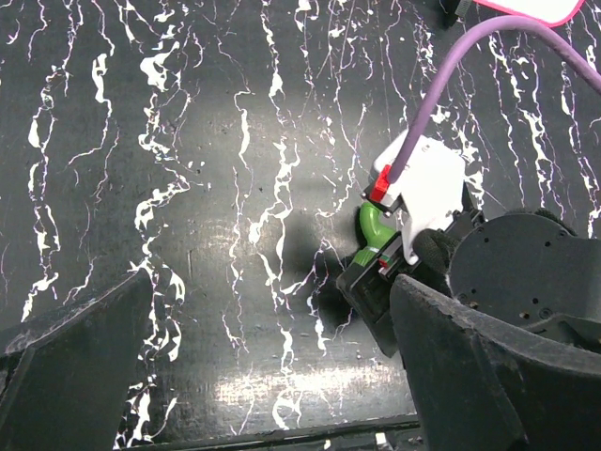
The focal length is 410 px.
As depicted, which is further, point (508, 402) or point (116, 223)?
point (116, 223)

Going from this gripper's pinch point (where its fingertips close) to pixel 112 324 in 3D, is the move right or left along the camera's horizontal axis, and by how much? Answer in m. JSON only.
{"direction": "left", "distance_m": 0.040}

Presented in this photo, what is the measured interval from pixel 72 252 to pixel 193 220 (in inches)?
4.39

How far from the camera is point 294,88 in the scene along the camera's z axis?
43.7 cm

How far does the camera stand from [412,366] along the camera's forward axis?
12.5 centimetres

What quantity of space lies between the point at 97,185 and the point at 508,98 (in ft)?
1.567

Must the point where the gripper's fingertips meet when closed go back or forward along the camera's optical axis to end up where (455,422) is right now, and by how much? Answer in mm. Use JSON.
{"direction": "back", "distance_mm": 53}

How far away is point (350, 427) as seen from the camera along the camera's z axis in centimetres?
38.6

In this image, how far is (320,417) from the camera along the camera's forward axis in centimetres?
37.9

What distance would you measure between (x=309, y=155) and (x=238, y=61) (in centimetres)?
12.5

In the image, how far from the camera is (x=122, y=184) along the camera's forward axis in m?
0.373

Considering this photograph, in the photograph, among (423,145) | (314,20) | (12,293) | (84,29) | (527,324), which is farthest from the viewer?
(314,20)

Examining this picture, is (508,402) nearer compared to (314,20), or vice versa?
(508,402)

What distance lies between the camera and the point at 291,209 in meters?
0.410

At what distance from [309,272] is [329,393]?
116mm

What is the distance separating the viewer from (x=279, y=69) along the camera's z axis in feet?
1.432

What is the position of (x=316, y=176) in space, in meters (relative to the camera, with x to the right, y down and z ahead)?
(0.016, -0.051, 0.424)

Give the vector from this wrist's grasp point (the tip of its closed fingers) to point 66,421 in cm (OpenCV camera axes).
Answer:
(-4.0, 2.4, -6.3)

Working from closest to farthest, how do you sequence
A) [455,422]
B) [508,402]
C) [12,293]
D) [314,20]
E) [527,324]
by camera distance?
1. [508,402]
2. [455,422]
3. [527,324]
4. [12,293]
5. [314,20]

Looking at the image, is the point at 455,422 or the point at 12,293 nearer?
the point at 455,422

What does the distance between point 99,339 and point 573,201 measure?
21.75 inches

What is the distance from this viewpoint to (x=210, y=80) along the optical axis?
1.359 ft

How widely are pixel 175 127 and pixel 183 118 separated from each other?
12 millimetres

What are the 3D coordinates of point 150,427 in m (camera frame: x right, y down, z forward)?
(-0.130, 0.176, 0.341)

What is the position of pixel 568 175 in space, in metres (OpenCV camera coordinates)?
(0.323, -0.061, 0.507)

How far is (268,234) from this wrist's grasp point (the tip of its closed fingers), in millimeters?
251

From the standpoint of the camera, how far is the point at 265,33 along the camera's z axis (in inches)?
17.34
